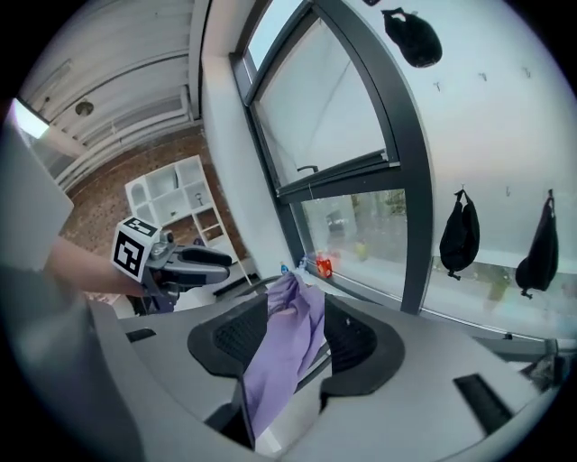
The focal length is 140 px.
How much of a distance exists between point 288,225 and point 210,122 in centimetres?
117.4

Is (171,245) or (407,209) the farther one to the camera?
(407,209)

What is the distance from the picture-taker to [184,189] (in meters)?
1.306

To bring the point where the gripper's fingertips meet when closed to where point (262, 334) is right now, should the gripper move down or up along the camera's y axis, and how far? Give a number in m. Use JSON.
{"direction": "down", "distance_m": 0.024}

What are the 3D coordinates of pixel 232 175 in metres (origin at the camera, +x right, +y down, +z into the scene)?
(-0.458, -0.387, 0.879)

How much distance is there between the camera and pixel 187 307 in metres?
1.110

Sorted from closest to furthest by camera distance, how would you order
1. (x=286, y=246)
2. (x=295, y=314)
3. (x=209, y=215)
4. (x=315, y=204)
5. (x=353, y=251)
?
(x=295, y=314) < (x=353, y=251) < (x=315, y=204) < (x=286, y=246) < (x=209, y=215)

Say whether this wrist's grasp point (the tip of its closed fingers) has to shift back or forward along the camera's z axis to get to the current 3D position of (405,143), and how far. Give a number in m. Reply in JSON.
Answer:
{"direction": "forward", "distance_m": 0.154}

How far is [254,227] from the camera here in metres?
1.010

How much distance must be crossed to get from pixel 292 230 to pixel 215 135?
3.277 feet

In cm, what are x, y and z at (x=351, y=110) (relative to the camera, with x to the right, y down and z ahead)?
(19.5, -42.8, 37.5)

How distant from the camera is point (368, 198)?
52.6cm

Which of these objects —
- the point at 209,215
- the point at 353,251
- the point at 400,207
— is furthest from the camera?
the point at 209,215

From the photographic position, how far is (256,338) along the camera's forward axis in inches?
3.02

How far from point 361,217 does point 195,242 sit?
73.91 inches

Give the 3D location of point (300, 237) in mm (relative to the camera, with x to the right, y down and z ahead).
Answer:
(36, 69, 1170)

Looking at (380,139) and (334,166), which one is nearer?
(380,139)

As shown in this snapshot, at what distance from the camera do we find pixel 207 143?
5.171ft

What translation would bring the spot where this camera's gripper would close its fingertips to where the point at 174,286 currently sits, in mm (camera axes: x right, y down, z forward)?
(-192, 39, 62)

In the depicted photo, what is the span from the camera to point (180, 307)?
106.8 centimetres

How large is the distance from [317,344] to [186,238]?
2086 millimetres

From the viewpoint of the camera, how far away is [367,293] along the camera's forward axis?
701 millimetres

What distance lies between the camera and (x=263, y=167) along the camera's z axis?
0.964 m

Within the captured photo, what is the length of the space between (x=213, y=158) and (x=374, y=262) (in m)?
2.055

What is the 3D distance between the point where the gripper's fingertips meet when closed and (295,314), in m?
0.165

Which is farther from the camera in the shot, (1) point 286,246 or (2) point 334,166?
(1) point 286,246

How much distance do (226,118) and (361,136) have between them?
98.1cm
